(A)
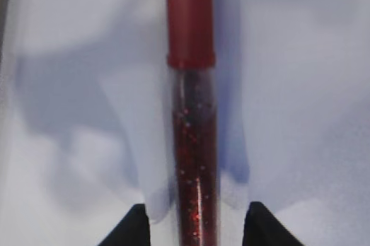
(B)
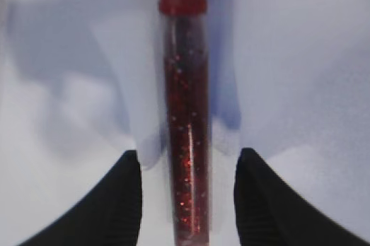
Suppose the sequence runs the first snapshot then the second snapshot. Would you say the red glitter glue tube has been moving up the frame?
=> yes
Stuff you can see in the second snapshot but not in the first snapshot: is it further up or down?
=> down
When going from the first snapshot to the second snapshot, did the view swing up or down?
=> down
